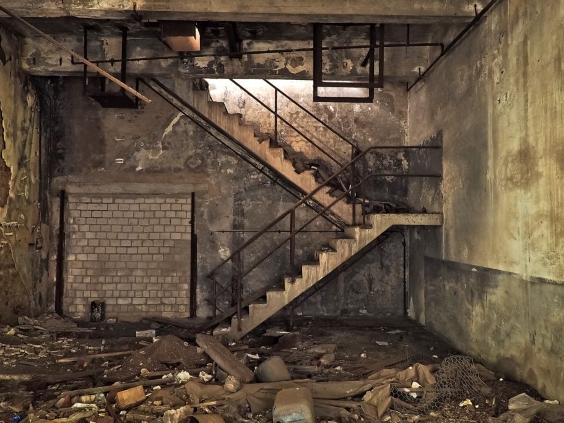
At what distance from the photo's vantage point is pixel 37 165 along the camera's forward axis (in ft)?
24.6

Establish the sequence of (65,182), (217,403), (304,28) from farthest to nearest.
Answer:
1. (65,182)
2. (304,28)
3. (217,403)

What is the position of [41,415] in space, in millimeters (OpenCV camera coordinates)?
(-2354, 1998, 3788)

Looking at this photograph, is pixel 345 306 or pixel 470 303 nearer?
pixel 470 303

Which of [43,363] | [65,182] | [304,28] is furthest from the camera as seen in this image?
[65,182]

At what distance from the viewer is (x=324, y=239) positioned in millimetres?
7944

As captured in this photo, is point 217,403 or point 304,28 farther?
point 304,28

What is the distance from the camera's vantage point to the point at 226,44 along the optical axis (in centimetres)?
666

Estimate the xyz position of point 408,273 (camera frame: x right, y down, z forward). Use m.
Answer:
(2.65, 1.30, 7.95)

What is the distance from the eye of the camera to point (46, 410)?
3.91 meters

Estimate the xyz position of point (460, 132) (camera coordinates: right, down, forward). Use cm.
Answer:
(262, -116, 553)

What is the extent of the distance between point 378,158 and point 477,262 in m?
3.58

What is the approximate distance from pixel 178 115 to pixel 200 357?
4.89 meters

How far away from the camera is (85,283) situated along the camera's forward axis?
25.5 feet

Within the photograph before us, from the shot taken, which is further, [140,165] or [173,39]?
[140,165]

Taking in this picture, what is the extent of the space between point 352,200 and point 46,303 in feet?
20.9

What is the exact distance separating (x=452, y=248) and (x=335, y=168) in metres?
3.11

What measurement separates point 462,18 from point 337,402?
512 centimetres

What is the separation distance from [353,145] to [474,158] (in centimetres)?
258

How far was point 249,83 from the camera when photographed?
8.09 m

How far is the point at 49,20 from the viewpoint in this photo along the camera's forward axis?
6.11 metres

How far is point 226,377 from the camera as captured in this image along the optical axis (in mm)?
4518

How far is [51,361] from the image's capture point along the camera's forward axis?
17.6 ft
